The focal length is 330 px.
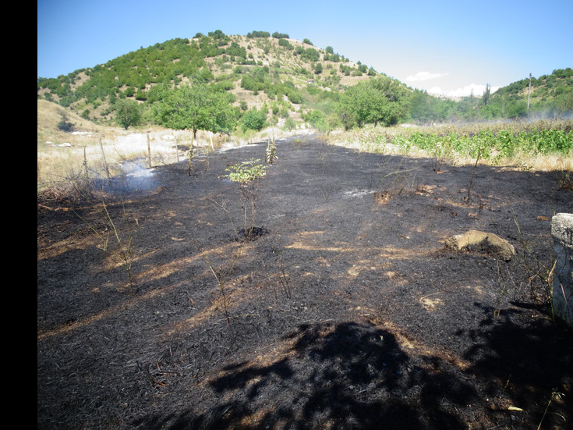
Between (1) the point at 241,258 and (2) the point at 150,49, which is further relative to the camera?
(2) the point at 150,49

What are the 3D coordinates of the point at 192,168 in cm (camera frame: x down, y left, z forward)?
(-183, 366, 1362)

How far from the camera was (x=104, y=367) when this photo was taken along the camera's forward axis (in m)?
2.92

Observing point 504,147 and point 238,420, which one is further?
point 504,147

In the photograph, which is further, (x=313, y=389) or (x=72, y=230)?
(x=72, y=230)

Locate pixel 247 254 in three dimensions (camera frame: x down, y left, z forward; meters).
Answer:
(0.61, 0.58, 5.14)

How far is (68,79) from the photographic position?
2389 inches

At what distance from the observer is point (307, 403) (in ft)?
7.25

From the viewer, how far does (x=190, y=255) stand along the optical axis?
5266 millimetres

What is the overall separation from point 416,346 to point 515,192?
299 inches

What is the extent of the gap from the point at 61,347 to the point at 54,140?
21.8 meters

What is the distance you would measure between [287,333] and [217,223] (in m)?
4.10

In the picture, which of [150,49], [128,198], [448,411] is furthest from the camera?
[150,49]

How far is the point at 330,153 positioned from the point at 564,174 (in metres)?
11.3

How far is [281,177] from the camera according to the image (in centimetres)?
1198

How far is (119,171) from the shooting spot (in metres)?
12.7

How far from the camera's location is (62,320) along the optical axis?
3698mm

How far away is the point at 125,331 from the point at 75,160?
41.3ft

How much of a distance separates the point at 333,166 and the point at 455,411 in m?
12.4

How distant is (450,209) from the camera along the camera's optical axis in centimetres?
706

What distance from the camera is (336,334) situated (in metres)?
2.97

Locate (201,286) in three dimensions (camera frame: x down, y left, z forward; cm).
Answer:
(88, 103, 421)

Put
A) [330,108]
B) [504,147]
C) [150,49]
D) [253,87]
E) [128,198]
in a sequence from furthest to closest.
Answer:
[150,49] → [253,87] → [330,108] → [504,147] → [128,198]
